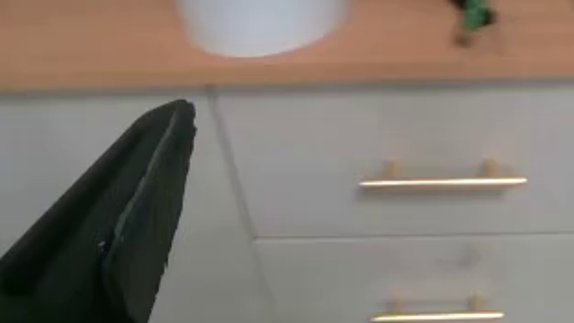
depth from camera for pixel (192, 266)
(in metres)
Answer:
Depth: 0.693 metres.
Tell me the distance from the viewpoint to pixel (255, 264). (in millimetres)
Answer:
Looks like 676 millimetres.
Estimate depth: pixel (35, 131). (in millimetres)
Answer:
It's roughly 569 millimetres from the lens.
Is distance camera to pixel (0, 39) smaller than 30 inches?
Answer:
Yes
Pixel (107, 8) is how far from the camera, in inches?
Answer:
Roughly 21.6 inches.
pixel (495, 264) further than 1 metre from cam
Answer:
No
